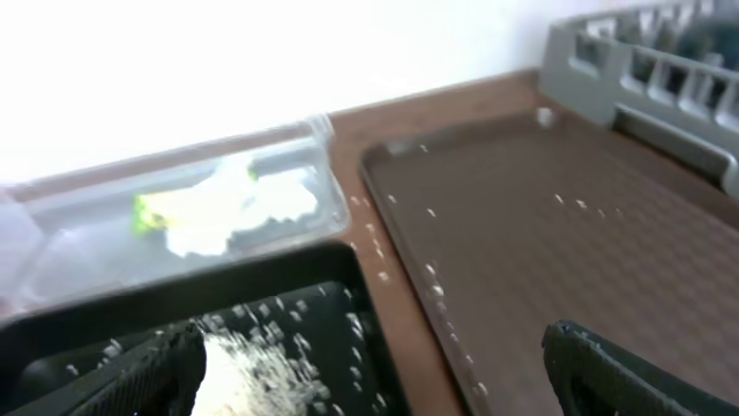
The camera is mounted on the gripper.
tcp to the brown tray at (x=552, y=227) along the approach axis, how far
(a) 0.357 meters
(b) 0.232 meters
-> (b) 0.232 meters
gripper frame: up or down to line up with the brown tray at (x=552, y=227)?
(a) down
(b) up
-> (a) down
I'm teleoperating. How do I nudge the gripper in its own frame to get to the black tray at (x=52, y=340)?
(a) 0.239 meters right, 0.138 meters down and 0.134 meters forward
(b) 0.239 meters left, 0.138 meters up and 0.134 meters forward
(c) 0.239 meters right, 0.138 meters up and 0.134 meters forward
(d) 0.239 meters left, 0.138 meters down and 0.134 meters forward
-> (d) 0.239 meters left, 0.138 meters down and 0.134 meters forward
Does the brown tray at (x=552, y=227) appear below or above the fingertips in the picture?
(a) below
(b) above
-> (b) above
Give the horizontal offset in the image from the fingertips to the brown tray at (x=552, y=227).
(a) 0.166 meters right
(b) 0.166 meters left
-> (a) 0.166 meters right
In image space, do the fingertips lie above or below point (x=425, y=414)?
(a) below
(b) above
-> (b) above
